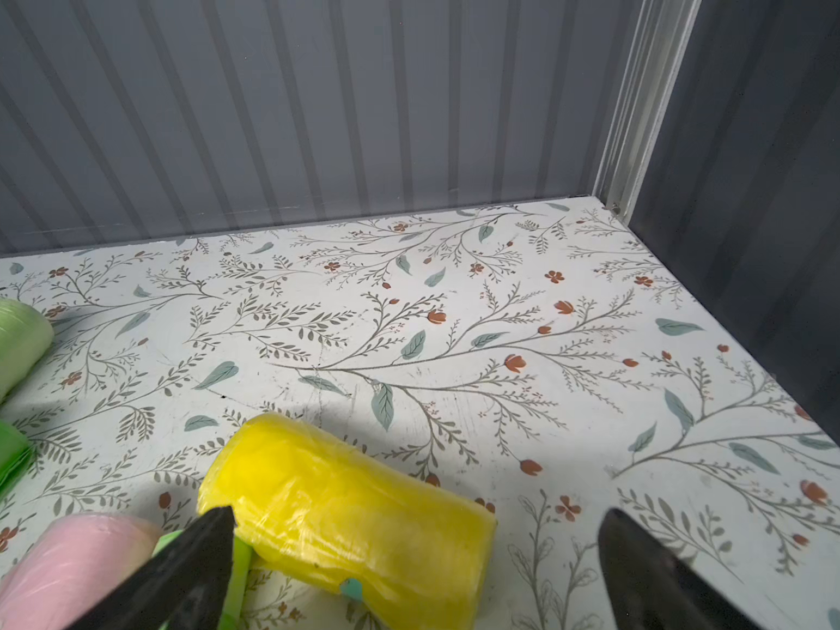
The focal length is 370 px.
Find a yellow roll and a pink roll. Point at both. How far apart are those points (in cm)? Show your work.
Yellow roll: pixel (342, 523), depth ≈ 15.3 cm
Pink roll: pixel (92, 548), depth ≈ 15.0 cm
Gap in the image plane ≈ 10.2 cm
Depth gap = 15.3 − 15.0 = 0.3 cm
Distance = √(gap in the image plane² + depth gap²) = √(10.2² + 0.3²) = 10.2 cm
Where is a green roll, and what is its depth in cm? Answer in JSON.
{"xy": [1, 359], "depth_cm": 25.5}
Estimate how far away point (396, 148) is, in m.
0.413
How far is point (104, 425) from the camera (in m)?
0.246
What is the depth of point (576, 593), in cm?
16.8
